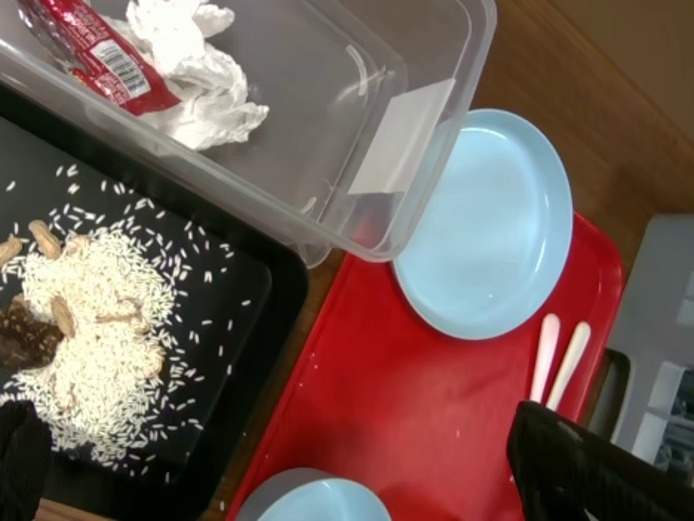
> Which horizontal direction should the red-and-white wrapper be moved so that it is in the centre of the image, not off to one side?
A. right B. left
A
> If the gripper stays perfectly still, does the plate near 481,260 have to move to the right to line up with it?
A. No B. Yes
A
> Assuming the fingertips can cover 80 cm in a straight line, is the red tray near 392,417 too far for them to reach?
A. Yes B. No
B
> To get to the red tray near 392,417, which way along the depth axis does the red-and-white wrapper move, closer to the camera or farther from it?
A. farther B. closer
A
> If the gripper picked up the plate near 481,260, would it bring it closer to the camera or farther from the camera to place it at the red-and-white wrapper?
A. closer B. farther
A
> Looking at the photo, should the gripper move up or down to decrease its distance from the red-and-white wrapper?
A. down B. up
B
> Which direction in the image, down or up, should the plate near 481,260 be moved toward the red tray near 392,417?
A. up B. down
B
